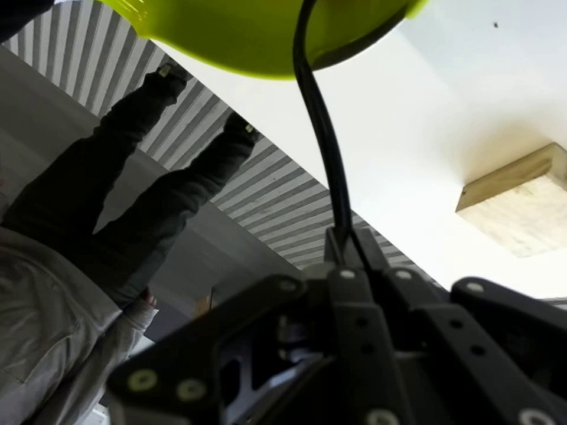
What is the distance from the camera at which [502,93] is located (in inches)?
10.32

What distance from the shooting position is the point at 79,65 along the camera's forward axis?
6.137 feet

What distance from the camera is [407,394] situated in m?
0.077

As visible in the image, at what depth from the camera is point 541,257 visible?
1.194 ft

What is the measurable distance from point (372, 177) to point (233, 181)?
5.949 feet

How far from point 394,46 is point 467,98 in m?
0.056

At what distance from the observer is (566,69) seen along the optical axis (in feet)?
0.771

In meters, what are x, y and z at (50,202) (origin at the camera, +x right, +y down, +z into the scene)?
(-0.578, -0.026, 1.064)

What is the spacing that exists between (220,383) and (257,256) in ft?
8.941

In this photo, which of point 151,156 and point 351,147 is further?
point 151,156

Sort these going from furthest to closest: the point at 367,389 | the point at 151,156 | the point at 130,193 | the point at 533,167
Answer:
the point at 130,193
the point at 151,156
the point at 533,167
the point at 367,389

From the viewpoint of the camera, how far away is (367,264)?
13.9 cm

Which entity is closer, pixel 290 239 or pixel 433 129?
pixel 433 129

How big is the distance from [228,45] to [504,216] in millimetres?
220

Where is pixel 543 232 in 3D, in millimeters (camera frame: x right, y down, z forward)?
(179, 14, 303)

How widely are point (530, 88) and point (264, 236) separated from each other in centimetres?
228.5

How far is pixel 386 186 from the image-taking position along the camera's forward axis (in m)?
0.377

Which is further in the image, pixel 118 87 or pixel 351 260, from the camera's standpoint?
pixel 118 87

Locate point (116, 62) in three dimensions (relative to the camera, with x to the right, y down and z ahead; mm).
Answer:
(-677, -608, 1745)

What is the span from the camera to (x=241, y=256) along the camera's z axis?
9.577 ft

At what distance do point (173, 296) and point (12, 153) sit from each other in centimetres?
206.7

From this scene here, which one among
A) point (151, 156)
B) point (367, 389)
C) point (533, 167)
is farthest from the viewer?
point (151, 156)

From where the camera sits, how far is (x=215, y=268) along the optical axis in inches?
131.67
